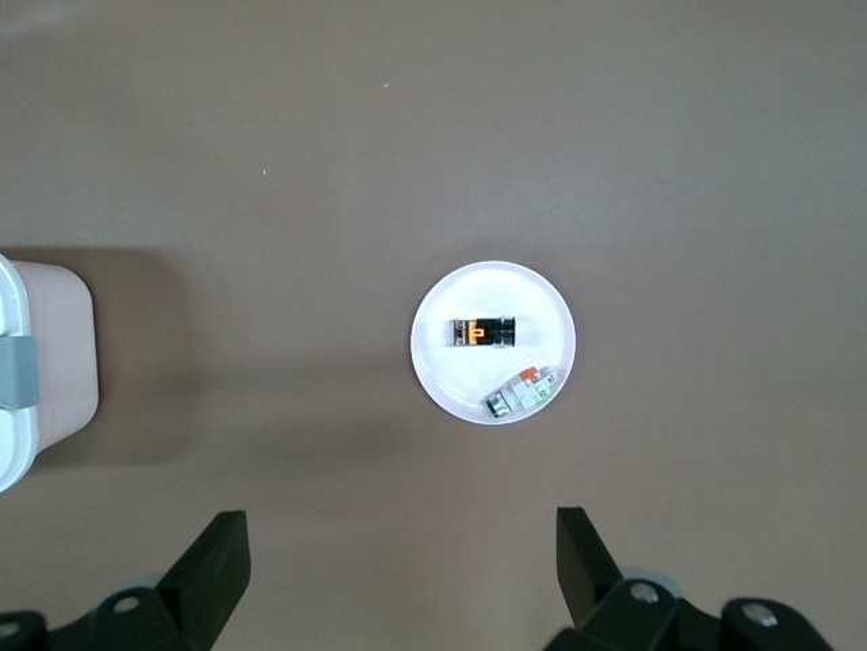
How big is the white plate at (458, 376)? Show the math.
Real size ≈ 18.5 cm
Edge pixels: (411, 342), (575, 342)
Size in the image = 575 − 411 = 164 px
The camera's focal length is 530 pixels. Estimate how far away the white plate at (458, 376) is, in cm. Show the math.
Distance = focal length × real size ÷ size in the image = 530 × 18.5 ÷ 164 = 59.8 cm
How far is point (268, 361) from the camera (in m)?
0.611
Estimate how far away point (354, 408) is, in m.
0.615
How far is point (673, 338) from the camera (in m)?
0.601
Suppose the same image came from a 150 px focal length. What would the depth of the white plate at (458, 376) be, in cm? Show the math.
Distance = focal length × real size ÷ size in the image = 150 × 18.5 ÷ 164 = 16.9 cm
